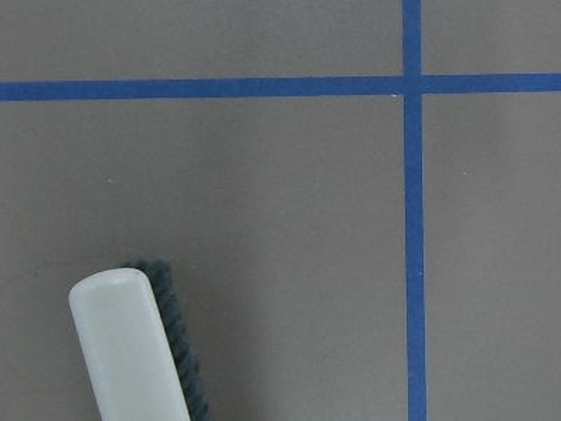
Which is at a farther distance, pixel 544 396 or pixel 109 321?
pixel 544 396

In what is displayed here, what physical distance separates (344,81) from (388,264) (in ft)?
0.334

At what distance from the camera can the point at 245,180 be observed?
35.9 centimetres

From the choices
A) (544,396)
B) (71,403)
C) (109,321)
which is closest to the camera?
(109,321)

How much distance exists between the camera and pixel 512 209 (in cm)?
34.6

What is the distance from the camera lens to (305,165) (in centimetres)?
35.7

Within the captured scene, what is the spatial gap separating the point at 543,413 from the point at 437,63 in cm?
20.0

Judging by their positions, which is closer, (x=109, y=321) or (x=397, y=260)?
(x=109, y=321)

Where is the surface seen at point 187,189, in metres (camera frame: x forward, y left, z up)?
(0.362, 0.050, 0.011)

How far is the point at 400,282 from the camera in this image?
0.350m

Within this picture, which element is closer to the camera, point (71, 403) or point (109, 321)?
point (109, 321)

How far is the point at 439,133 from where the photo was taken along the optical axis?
35.1cm

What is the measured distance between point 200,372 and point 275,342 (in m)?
0.044

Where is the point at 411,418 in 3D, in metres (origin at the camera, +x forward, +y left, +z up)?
(0.348, -0.071, -0.114)

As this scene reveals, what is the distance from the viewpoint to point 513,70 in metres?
0.348

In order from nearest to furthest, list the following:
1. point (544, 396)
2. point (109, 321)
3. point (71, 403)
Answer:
point (109, 321) < point (544, 396) < point (71, 403)

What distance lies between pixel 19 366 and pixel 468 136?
0.273m

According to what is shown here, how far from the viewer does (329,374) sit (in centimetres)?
35.2

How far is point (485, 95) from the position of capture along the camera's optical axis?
349 mm

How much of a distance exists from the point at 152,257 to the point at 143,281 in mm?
53

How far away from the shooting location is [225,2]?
14.28 inches

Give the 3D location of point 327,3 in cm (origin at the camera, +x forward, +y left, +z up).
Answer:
(35.8, -2.6, 11.1)

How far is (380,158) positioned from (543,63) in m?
0.102
